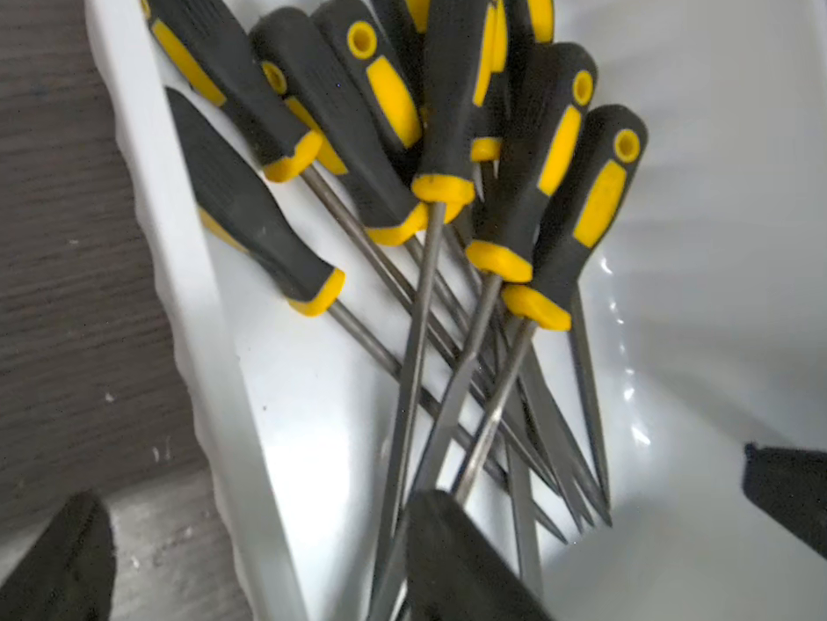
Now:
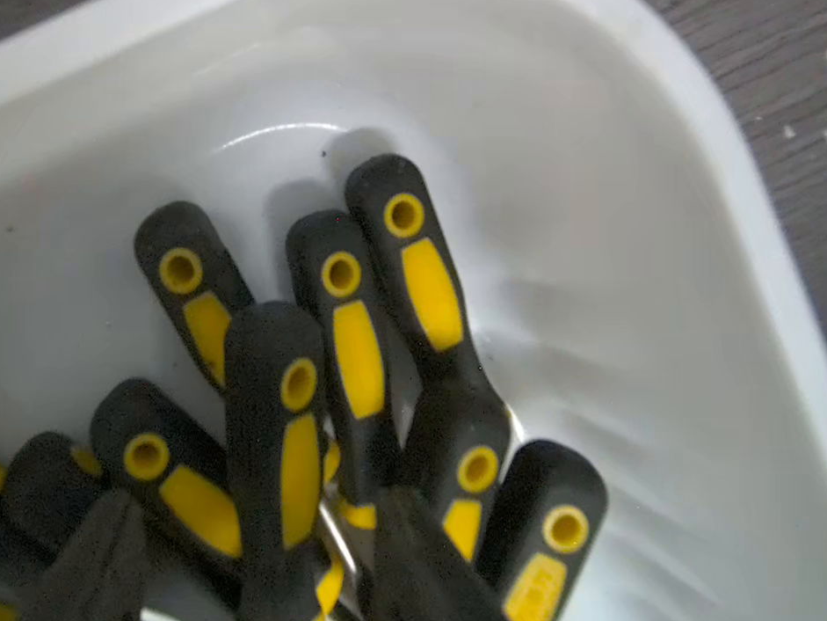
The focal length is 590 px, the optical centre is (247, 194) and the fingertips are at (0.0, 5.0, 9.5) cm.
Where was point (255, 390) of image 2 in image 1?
out of view
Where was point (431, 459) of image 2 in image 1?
[553, 69]
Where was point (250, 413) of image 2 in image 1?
out of view
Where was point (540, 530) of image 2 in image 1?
[611, 143]
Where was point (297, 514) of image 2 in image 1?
[483, 77]
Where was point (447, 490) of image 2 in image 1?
[565, 89]
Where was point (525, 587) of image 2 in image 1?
[600, 182]
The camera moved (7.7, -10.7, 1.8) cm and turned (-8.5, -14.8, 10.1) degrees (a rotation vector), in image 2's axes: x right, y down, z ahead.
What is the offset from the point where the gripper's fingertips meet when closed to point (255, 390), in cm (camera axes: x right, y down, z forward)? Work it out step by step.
Match in image 1: out of view, so can't triangulate
Estimated depth: about 10.0 cm
Right of the camera: about 0.1 cm
Down from the camera: about 3.1 cm
Offset = (right, down, depth) - fingertips = (0.1, 3.1, 10.0) - (0.0, 5.0, 9.5) = (0.1, -1.9, 0.5) cm
Between the fingers? maybe
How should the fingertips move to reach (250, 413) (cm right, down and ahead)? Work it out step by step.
Match in image 1: out of view, so can't triangulate
Estimated depth: about 10.0 cm
Right of the camera: about 0.0 cm
Down from the camera: about 3.5 cm
Offset = (right, down, depth) - fingertips = (0.0, 3.5, 10.0) - (0.0, 5.0, 9.5) = (0.0, -1.5, 0.5) cm
Between the fingers? maybe
